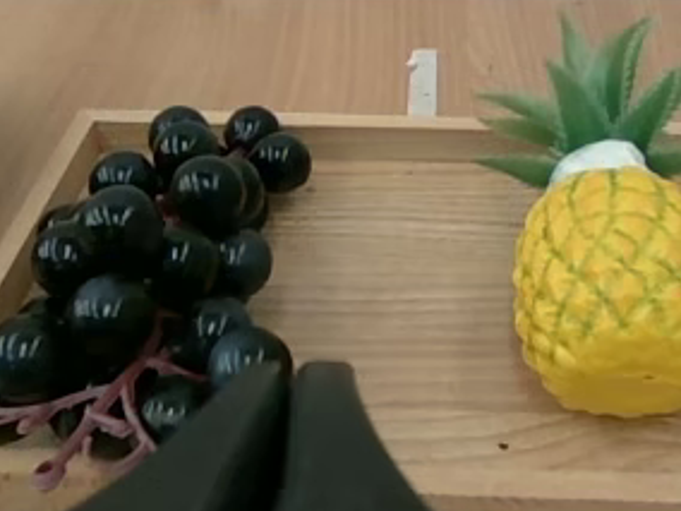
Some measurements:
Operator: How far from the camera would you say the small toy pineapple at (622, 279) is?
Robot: 21.8 cm from the camera.
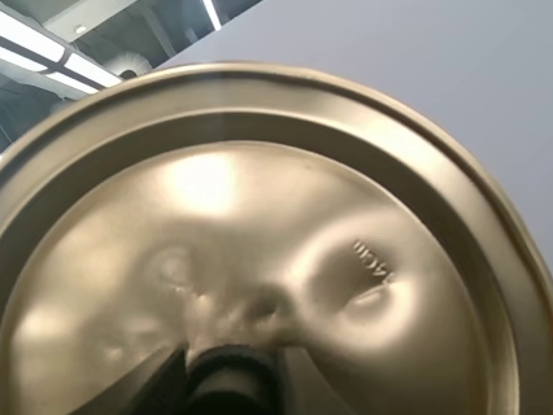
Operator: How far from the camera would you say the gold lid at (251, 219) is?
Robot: 14.3 cm from the camera.
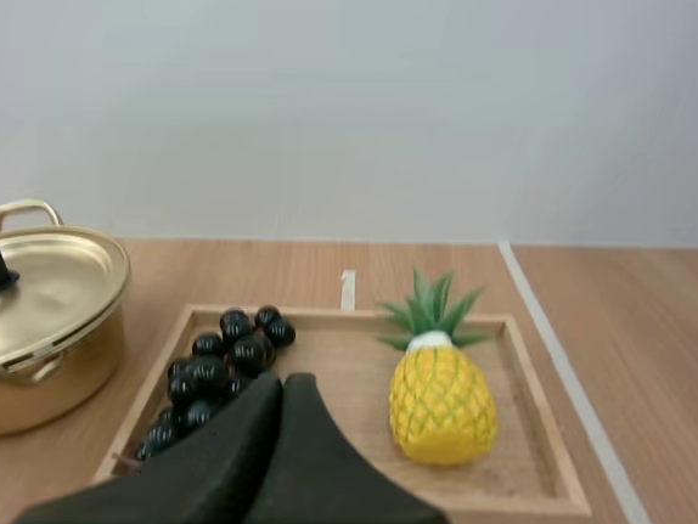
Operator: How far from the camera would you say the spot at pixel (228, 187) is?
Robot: 47.8 cm from the camera.
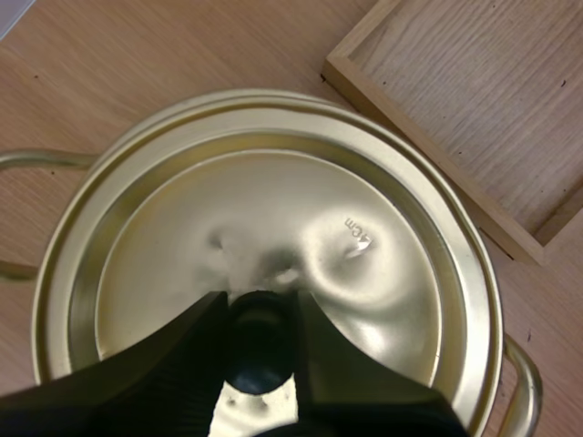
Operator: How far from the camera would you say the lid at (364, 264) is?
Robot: 14.1 cm from the camera.
